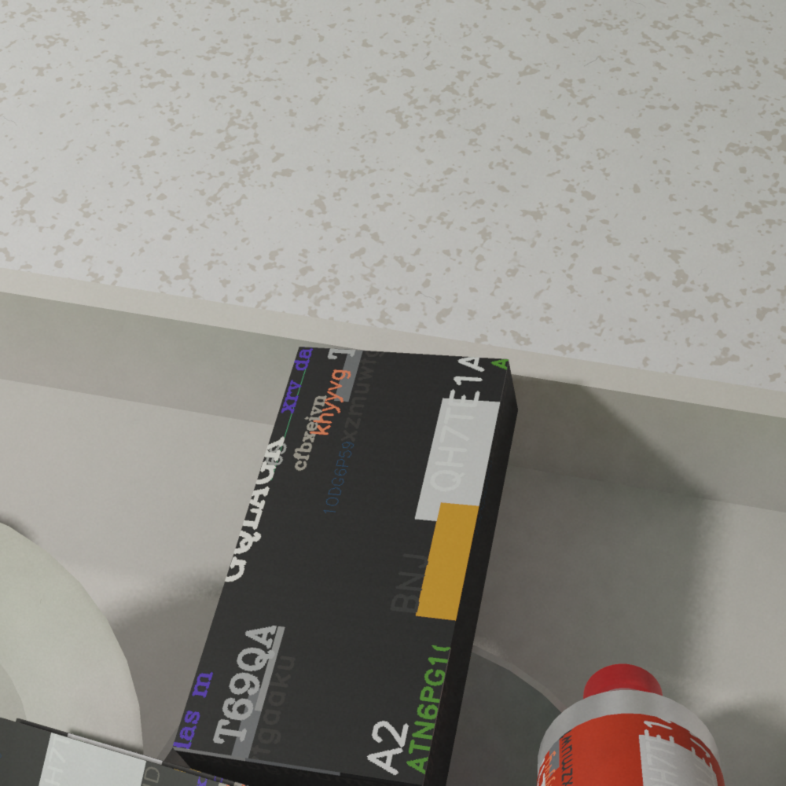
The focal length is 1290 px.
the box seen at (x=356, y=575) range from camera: 480 mm
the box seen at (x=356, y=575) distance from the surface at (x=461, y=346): 134 mm
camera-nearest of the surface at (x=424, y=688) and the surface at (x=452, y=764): the surface at (x=424, y=688)
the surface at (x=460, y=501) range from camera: 491 mm
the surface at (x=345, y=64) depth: 798 mm
